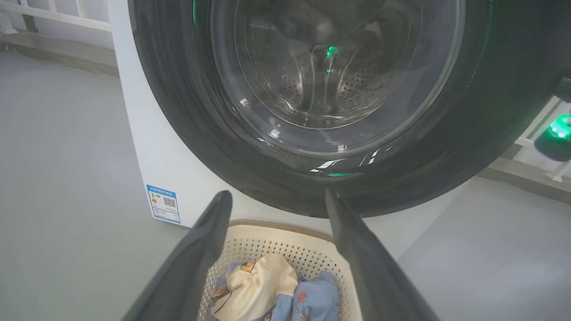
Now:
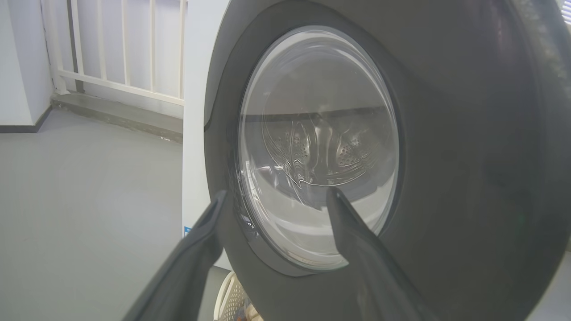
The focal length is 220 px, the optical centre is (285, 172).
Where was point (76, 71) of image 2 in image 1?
[18, 3]
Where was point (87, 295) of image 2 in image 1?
[38, 268]
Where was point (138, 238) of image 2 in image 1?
[99, 199]
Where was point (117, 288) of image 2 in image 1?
[74, 259]
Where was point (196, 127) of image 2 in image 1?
[132, 45]
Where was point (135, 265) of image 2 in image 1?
[96, 231]
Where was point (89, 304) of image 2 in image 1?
[40, 279]
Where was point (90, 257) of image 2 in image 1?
[41, 224]
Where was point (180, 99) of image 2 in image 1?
hidden
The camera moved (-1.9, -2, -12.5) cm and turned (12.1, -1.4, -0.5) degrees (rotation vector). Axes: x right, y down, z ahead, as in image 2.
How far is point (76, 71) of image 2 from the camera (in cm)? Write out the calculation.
In image 1: (18, 3)
Lens distortion: too large to triangulate
Estimated depth: about 140.5 cm
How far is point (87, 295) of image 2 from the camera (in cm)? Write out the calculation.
In image 1: (38, 268)
Lens distortion: too large to triangulate
Estimated depth: about 50.6 cm
